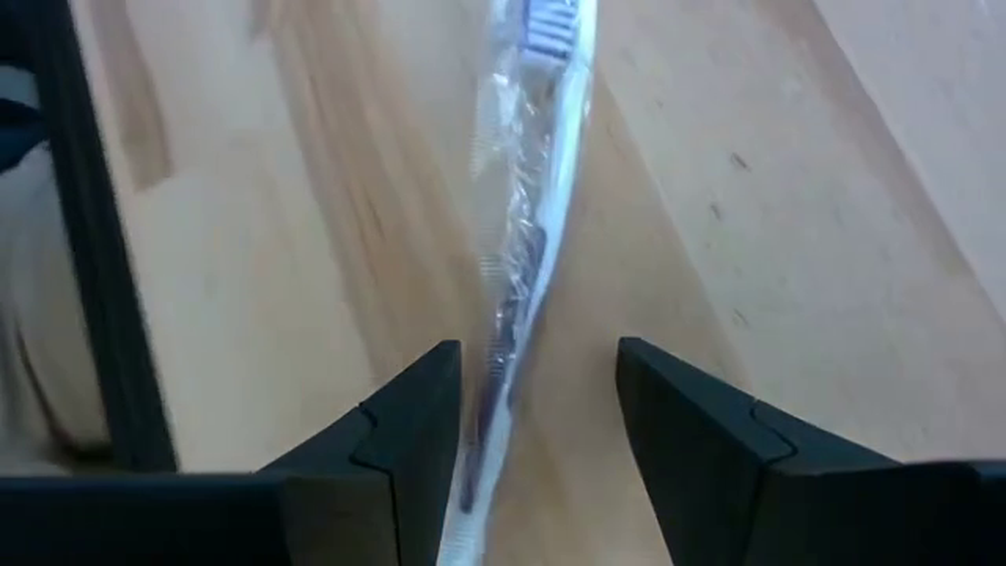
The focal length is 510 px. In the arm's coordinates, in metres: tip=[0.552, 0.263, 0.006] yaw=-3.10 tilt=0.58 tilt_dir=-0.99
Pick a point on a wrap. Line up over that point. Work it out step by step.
Wrap: pixel (470, 470)
Where the gripper would land: (550, 365)
Gap right in the image ~ -0.016 m
Gap up in the image ~ -0.021 m
Image right, in the arm's axes = (cos(yaw), sin(yaw)) = (cos(-3.10), sin(-3.10)) = (-0.999, -0.042)
Image up, in the arm's axes = (-sin(yaw), cos(yaw)) = (0.042, -0.999)
Move = gap right * image right + gap up * image up = -0.016 * (-0.999, -0.042) + (-0.021) * (0.042, -0.999) = (0.015, 0.022) m
New position = tip + move = (0.552, 0.263) + (0.015, 0.022) = (0.567, 0.285) m
Length of the move = sqrt(0.015**2 + 0.022**2) = 0.027 m
Already lined up (within 0.02 m)? 0.027 >= 0.02, so no
